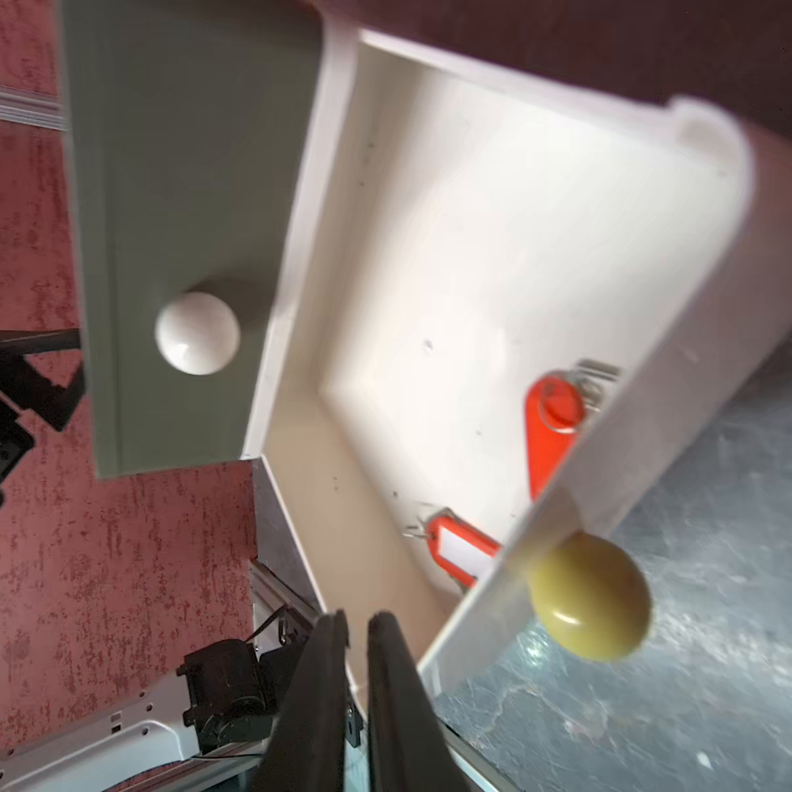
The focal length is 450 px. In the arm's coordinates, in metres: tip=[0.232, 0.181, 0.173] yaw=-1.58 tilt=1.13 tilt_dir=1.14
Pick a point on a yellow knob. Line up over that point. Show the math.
Yellow knob: at (589, 589)
Where the gripper would land: (523, 585)
Error right in the picture ~ 0.012 m
Error up in the picture ~ 0.002 m
Picture right, in the arm's axes = (cos(yaw), sin(yaw)) = (cos(-1.58), sin(-1.58)) = (-0.009, -1.000)
Picture up, in the arm's axes = (-sin(yaw), cos(yaw)) = (1.000, -0.009)
Move = error right * picture right + error up * picture up = 0.012 * (-0.009, -1.000) + 0.002 * (1.000, -0.009) = (0.002, -0.012) m
New position = tip + move = (0.232, 0.181) + (0.002, -0.012) = (0.234, 0.169) m
Length of the move = sqrt(0.002**2 + (-0.012)**2) = 0.012 m
Lined up already (within 0.02 m)? 0.012 < 0.02, so yes
